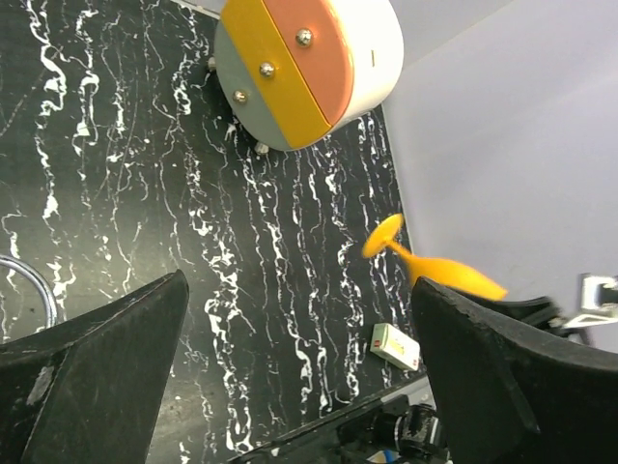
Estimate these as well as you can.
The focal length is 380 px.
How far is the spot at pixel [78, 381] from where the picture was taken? 7.8 cm.
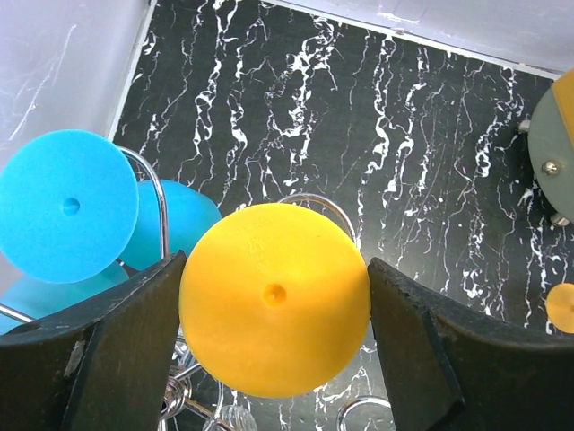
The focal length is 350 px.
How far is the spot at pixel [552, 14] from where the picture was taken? 51.5 cm.
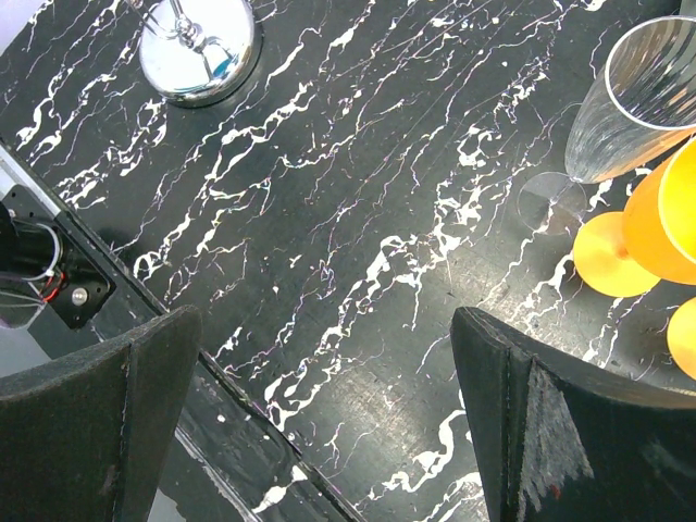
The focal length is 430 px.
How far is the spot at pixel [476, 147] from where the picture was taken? 40.6 cm.
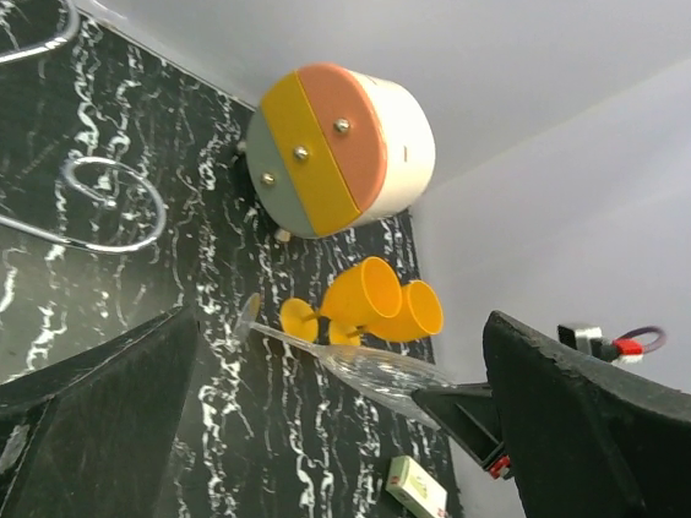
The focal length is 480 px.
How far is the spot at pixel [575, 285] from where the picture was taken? 88.6 cm.
